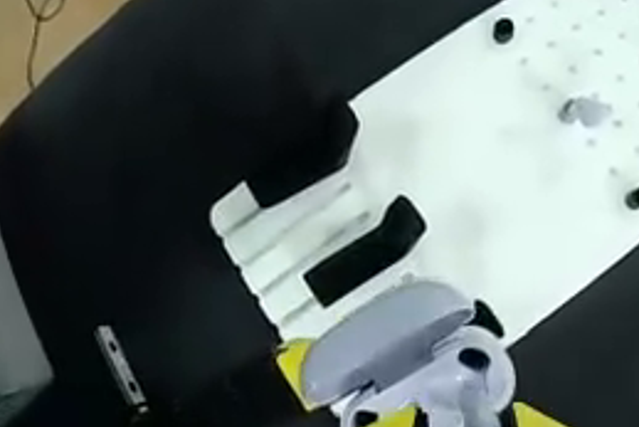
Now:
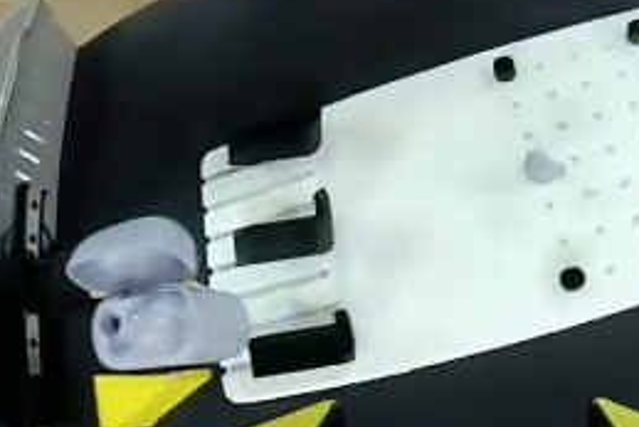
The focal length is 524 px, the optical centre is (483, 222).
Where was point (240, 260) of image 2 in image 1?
[324, 299]
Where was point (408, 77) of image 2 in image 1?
[407, 63]
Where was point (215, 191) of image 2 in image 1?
[239, 243]
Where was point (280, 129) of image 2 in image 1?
[307, 149]
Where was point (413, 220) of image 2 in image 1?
[475, 195]
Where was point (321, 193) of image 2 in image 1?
[400, 199]
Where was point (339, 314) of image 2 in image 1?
[469, 306]
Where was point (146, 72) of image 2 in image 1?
[84, 146]
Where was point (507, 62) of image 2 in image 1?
[505, 23]
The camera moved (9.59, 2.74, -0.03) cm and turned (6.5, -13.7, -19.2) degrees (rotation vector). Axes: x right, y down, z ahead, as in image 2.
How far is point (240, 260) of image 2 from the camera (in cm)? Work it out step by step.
Same point in image 1: (324, 299)
Lens distortion: too large to triangulate
Depth by eye: about 25.3 cm
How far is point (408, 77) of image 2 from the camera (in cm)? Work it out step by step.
Same point in image 1: (407, 63)
Lens distortion: too large to triangulate
Depth by eye: about 29.4 cm
